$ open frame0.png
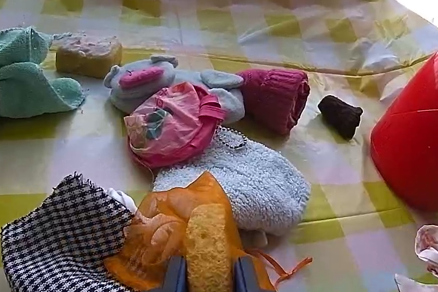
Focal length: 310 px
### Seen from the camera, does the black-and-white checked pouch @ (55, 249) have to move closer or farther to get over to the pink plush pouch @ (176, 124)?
farther

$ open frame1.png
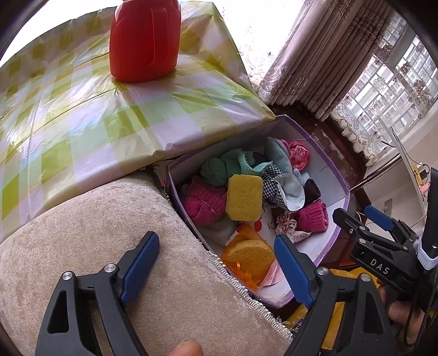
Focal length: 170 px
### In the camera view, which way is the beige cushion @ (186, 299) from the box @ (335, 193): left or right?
left

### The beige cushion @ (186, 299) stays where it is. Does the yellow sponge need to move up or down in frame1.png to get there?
down

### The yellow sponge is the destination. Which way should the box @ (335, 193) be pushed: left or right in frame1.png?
left

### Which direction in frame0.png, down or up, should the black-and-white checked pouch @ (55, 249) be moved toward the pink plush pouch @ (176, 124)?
up

